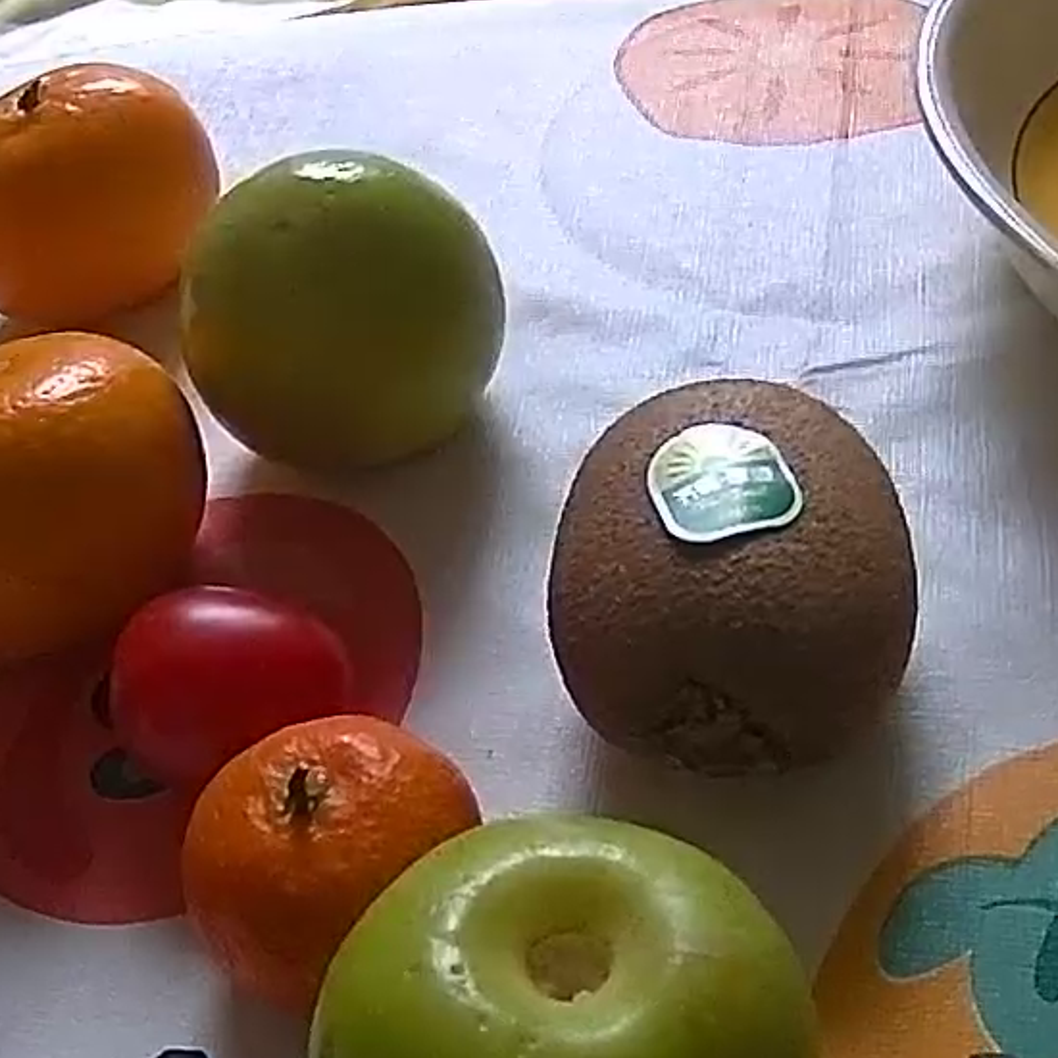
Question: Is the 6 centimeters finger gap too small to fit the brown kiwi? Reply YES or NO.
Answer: NO

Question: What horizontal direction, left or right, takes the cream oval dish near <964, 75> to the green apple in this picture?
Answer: Left

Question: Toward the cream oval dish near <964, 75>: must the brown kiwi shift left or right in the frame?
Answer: Right

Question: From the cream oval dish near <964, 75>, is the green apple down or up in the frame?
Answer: Down

